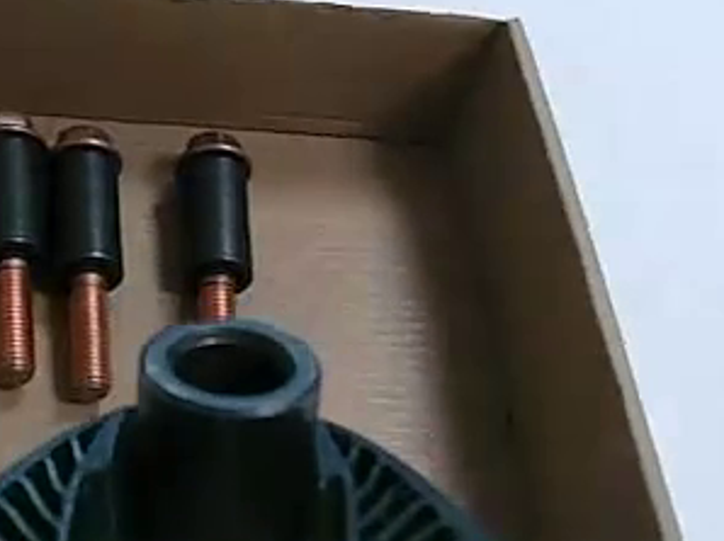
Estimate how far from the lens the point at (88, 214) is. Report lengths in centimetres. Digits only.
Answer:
26.1
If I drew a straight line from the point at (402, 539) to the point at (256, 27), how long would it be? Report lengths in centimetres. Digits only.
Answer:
19.7
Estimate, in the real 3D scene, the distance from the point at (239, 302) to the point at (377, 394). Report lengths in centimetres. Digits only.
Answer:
4.2
